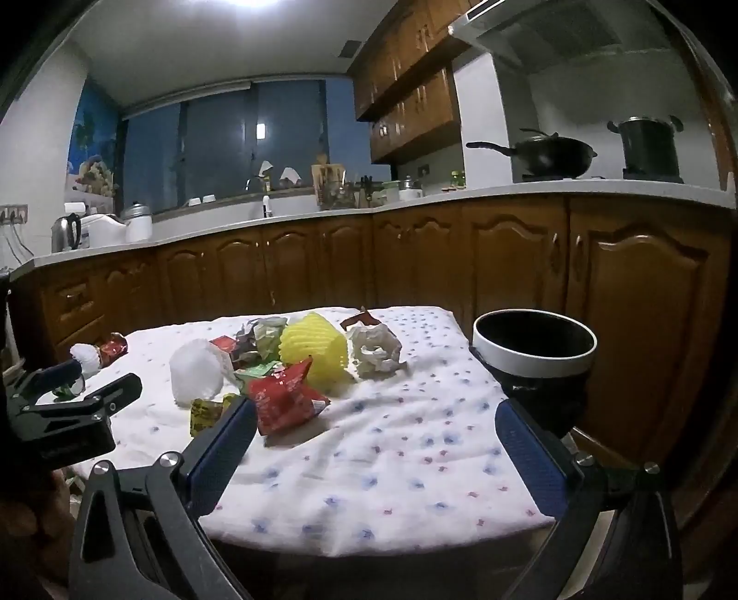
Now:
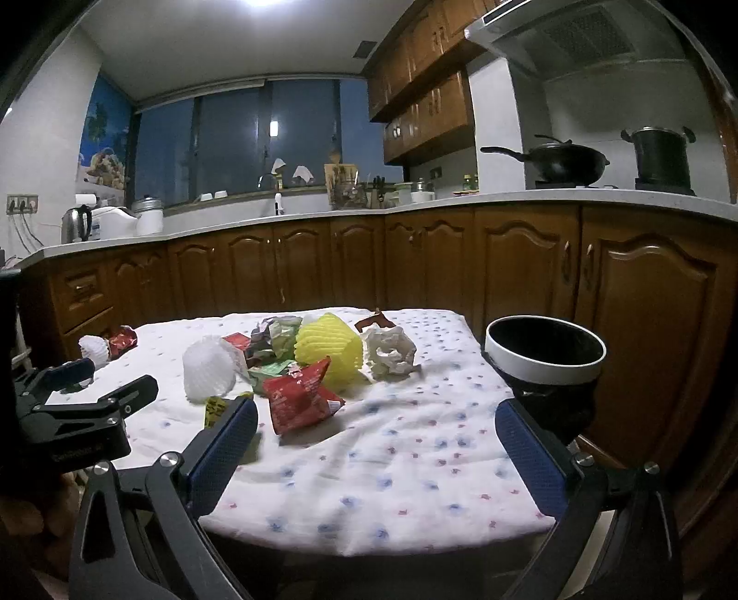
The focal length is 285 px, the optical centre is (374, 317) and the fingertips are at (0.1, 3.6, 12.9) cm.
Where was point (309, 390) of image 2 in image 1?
[291, 390]
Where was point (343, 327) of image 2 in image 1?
[327, 326]
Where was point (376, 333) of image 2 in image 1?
[360, 331]
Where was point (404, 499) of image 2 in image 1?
[390, 498]
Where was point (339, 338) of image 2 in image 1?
[323, 337]
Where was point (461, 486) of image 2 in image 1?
[448, 484]
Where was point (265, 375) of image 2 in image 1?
[251, 377]
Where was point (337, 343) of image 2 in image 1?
[321, 342]
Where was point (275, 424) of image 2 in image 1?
[259, 425]
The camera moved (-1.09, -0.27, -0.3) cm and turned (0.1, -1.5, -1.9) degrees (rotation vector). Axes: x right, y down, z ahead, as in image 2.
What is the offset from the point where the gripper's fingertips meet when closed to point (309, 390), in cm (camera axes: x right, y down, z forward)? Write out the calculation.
Same point in image 1: (291, 390)
Lens distortion: too large to triangulate
Estimated depth ≈ 25.1 cm
Right of the camera ≈ -6.1 cm
Down from the camera ≈ 6.7 cm
Offset = (right, down, depth) - fingertips = (-6.1, 6.7, 25.1) - (0.1, 3.6, 12.9) = (-6.2, 3.1, 12.2) cm
Would closing now pinch that exact spot? no
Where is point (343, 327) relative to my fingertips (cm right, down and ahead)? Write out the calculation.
Same point in image 1: (327, 326)
Lens distortion: small
Corrected for the turn = (327, 326) rotated by (-0.1, 1.5, 1.9) degrees = (334, 325)
Shift in x = 334 - 343 = -9 px, too small to triangulate
Estimated depth ≈ 35.0 cm
Right of the camera = (x - centre x) * depth / focal length = (343 - 374) * 35.0 / 285 = -3.8 cm
Down from the camera = (y - centre y) * depth / focal length = (327 - 317) * 35.0 / 285 = 1.2 cm
Offset = (right, down, depth) - fingertips = (-3.8, 1.2, 35.0) - (0.1, 3.6, 12.9) = (-3.9, -2.4, 22.1) cm
Would closing now pinch that exact spot? no
